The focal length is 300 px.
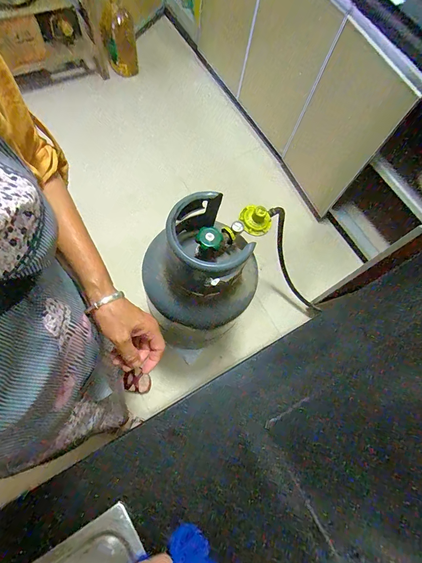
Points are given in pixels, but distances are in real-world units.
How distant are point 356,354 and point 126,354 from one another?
355mm

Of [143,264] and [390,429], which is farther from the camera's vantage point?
[143,264]

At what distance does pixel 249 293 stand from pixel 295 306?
586 mm

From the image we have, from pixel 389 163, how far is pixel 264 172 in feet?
1.57

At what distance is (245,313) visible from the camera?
1305 millimetres

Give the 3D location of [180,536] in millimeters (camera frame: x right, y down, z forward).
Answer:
(-38, 317, 372)

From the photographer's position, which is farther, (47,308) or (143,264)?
(143,264)

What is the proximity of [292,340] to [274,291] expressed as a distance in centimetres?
84.8

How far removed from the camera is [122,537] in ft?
1.23

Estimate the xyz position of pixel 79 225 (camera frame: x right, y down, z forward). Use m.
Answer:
(-0.170, -0.072, 0.386)

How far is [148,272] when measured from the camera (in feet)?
2.49

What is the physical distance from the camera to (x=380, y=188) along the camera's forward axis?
3.914 feet

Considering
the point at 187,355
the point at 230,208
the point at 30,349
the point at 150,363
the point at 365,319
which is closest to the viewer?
the point at 30,349

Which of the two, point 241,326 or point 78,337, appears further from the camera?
point 241,326

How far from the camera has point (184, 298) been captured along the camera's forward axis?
0.74 meters

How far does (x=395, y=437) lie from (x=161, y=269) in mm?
562

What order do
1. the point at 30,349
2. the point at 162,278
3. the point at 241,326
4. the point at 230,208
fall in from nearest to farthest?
the point at 30,349
the point at 162,278
the point at 241,326
the point at 230,208

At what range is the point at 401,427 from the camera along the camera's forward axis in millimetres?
447

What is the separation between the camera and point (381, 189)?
1.20m

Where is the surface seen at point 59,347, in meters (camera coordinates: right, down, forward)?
(-0.144, 0.063, 0.285)

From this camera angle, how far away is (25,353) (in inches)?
10.26

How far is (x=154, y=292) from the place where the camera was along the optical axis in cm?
76.9

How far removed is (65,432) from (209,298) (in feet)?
1.36
